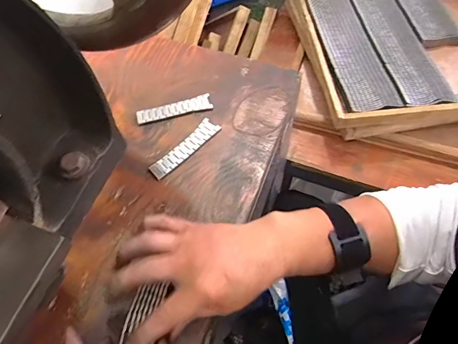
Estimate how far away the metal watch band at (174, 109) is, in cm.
43.8
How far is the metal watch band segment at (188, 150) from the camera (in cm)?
40.7
